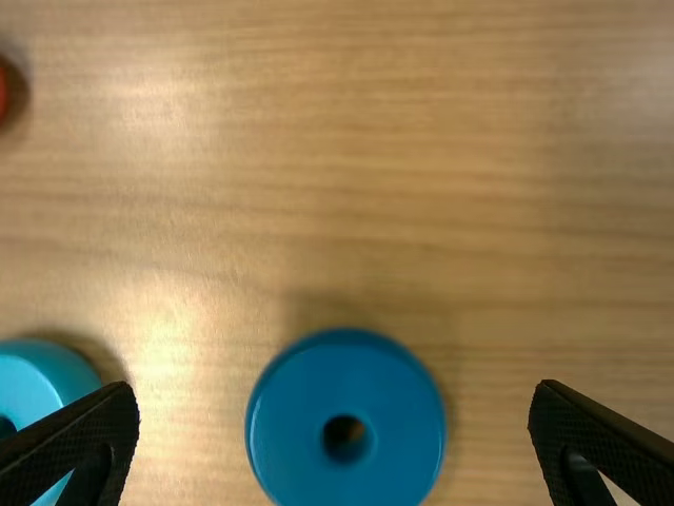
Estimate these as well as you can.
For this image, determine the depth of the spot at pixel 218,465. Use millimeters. around 153 mm
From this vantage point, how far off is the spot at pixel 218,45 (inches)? around 6.0 in
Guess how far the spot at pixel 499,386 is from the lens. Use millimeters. around 148 mm
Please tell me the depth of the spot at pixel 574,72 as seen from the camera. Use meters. around 0.146 m
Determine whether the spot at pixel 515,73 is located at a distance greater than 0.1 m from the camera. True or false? true
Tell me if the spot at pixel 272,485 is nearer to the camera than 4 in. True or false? false
